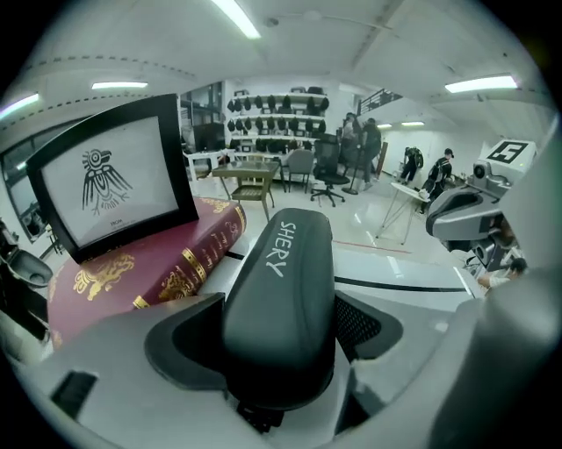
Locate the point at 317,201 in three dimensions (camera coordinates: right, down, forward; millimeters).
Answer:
(667, -422, 2204)

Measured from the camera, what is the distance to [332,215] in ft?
6.08

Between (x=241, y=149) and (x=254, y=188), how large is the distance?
5.663 feet

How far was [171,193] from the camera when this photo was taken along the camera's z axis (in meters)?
0.09

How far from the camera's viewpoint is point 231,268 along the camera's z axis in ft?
0.43

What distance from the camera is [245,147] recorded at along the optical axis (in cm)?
264.1

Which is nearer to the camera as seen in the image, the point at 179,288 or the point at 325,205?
the point at 179,288

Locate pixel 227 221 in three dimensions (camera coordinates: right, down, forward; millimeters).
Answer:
(-53, -4, 132)

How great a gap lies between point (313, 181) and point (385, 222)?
1.68 m

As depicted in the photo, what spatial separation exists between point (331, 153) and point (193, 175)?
8.056ft

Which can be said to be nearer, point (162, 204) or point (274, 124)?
point (162, 204)

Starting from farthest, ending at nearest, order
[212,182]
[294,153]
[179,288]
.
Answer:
[212,182] > [294,153] > [179,288]

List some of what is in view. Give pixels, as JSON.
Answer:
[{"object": "case", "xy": [284, 297]}]

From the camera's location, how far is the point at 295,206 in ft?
6.64

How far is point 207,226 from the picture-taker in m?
0.11

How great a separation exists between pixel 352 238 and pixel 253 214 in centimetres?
129.7

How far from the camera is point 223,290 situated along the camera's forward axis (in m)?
0.11

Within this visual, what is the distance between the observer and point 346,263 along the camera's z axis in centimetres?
14.2
